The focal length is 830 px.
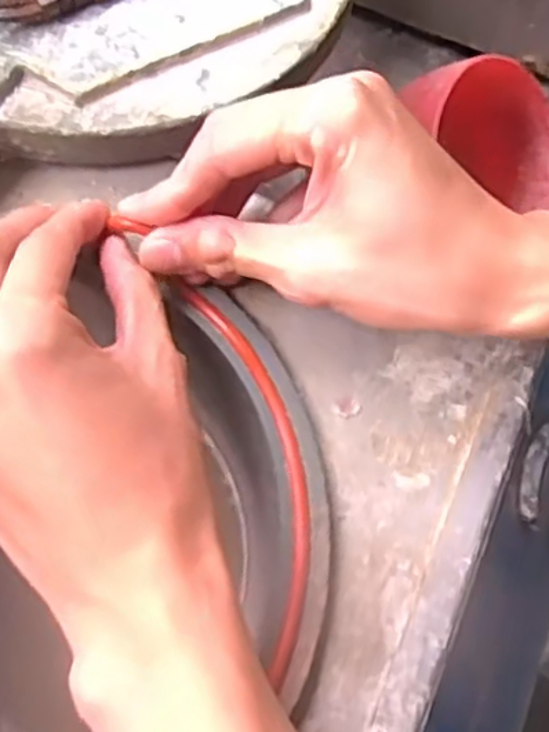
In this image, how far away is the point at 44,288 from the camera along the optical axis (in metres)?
0.242

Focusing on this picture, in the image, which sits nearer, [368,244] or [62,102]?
[368,244]

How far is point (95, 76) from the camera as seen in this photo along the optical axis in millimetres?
303

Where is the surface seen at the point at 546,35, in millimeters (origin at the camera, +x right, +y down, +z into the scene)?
(197, -239, 575)

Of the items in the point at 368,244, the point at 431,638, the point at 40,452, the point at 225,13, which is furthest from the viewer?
the point at 225,13

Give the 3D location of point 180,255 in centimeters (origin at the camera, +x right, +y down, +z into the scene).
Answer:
(-3.3, -3.9, 28.8)

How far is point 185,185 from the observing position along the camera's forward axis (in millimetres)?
270

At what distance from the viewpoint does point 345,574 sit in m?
0.291

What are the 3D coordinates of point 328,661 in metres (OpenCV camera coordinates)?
(0.018, 0.094, 0.283)

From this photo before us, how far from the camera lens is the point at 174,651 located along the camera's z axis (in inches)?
8.99

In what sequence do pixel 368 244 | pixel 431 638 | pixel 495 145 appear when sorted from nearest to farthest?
1. pixel 368 244
2. pixel 431 638
3. pixel 495 145

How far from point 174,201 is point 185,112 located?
5.3 cm

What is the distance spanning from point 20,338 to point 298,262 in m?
0.092

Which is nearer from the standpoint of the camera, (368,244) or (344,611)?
(368,244)

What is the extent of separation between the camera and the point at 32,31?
30.6cm

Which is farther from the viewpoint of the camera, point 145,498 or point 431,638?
point 431,638

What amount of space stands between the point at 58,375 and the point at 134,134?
117 millimetres

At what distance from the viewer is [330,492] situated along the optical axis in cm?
29.4

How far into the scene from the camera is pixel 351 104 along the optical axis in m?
0.245

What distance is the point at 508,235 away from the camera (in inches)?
10.30

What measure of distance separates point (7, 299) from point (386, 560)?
6.01 inches

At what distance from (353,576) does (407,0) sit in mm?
460

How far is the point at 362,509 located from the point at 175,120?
0.157 m
